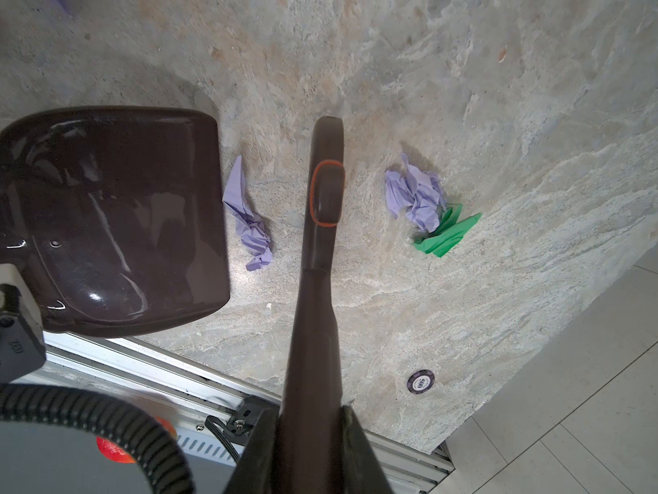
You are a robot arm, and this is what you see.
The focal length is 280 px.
1. Work out how far the lavender strip at 246,214 is from the camera's viewpoint. Answer in centimetres.
25.6 centimeters
2. Camera-to-point at 133,283 range (centimetres)?
22.6 centimeters
3. Estimate how far from the lens the dustpan at 112,214 is. Answer in centimetres.
20.1 centimeters
